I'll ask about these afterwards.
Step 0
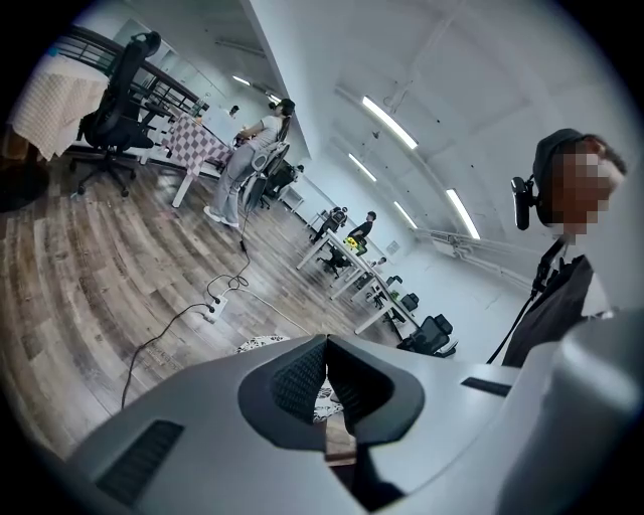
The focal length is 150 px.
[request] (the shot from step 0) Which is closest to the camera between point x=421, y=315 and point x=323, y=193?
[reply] Point x=421, y=315 is nearer the lens.
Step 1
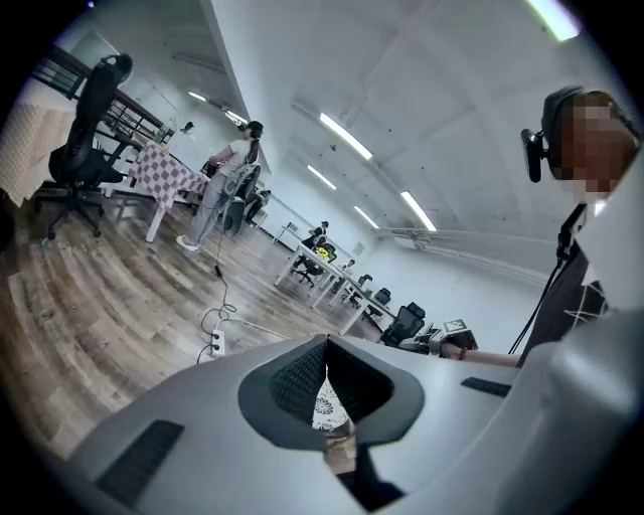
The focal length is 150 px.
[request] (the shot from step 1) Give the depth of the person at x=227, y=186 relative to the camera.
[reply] Its depth is about 1.3m.
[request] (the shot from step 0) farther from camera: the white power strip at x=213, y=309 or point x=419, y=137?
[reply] Point x=419, y=137 is more distant.
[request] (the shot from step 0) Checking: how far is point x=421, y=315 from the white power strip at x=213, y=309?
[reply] Roughly 4.3m.
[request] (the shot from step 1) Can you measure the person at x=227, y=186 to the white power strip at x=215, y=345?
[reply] About 1.4m.
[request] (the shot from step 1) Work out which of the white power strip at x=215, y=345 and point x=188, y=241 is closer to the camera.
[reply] The white power strip at x=215, y=345 sits closer.
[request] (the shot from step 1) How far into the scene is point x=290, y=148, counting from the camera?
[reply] 4.8m.
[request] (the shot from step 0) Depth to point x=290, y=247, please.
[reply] It's roughly 2.8m from the lens.
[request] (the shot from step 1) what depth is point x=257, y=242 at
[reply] Roughly 3.9m from the viewpoint.
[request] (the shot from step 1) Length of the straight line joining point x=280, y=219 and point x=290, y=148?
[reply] Approximately 2.7m.
